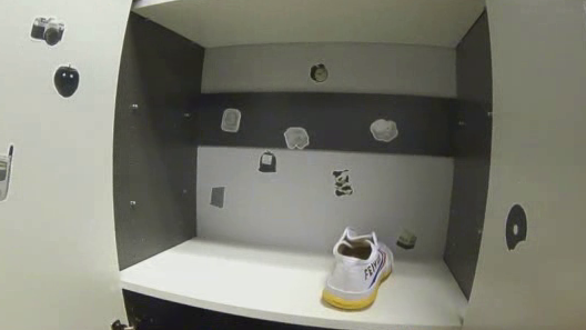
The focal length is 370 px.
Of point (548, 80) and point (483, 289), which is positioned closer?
point (548, 80)

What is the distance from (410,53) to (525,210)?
474 mm

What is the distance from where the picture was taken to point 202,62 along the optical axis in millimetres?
702

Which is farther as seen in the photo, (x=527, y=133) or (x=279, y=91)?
(x=279, y=91)

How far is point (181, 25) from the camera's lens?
1.764 ft

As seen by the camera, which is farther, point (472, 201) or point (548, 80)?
point (472, 201)

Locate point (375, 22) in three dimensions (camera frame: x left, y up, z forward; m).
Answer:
(-0.128, 0.256, 0.510)

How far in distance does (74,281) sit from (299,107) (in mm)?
511

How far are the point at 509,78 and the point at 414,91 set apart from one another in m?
0.349

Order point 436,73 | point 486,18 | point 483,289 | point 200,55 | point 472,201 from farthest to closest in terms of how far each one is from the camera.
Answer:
point 200,55, point 436,73, point 472,201, point 486,18, point 483,289

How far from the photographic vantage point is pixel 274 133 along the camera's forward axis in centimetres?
68.5

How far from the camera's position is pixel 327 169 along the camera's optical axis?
66.3 cm

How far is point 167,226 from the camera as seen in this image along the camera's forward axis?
60.9 centimetres

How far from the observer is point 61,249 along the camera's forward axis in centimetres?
33.9

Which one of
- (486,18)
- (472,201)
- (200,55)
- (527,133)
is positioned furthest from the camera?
(200,55)

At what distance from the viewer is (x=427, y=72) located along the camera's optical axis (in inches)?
24.03

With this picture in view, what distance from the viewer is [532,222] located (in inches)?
8.74

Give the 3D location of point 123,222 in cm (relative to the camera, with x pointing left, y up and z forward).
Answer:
(25.2, -9.4, 47.7)

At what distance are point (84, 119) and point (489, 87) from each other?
1.638ft

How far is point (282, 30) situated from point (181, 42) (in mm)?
189

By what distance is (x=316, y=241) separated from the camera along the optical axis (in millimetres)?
671

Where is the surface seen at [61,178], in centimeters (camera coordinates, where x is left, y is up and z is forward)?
(26.5, -1.3, 34.4)

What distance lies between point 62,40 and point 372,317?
51.3 cm
